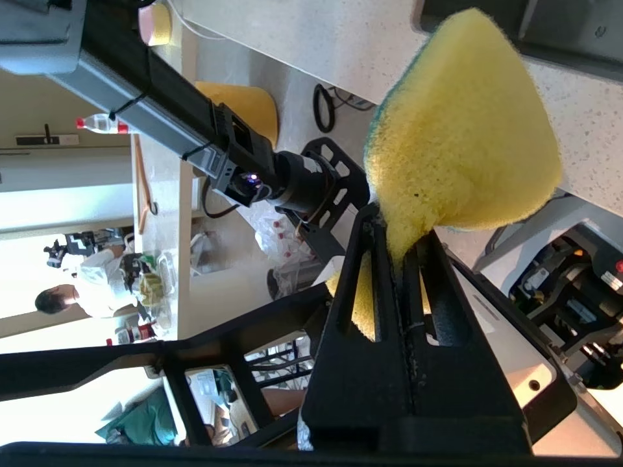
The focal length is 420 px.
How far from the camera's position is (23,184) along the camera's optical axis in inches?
121.68

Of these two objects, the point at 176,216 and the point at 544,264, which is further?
the point at 176,216

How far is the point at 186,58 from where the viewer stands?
3.822 feet

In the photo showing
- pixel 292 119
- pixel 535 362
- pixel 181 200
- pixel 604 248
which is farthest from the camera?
pixel 292 119

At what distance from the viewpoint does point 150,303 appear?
1.665 meters

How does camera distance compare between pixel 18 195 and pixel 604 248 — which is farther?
pixel 18 195

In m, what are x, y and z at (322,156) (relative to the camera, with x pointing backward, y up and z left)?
(-0.694, 0.126, -0.018)

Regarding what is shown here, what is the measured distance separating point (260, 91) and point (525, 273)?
1885 millimetres

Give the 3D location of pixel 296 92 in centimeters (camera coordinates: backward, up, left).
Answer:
(-229.1, 76.4, 8.0)

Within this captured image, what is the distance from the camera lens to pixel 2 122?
3050mm

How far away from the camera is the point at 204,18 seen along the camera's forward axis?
1.001m

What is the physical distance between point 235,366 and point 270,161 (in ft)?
1.121

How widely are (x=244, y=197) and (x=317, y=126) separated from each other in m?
1.611

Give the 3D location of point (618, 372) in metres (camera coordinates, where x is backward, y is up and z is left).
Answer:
(-0.938, -0.337, -0.741)

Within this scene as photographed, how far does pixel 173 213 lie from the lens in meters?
1.448

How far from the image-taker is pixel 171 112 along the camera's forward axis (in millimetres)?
432

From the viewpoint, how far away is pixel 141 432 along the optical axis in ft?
12.552

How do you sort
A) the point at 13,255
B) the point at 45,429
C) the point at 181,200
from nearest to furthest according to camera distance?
the point at 181,200, the point at 45,429, the point at 13,255

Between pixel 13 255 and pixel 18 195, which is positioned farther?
pixel 13 255

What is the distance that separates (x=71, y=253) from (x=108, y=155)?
1.508m

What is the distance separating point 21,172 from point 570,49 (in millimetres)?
3474

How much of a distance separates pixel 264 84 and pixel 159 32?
1444 mm

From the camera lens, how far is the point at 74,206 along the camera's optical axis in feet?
11.424
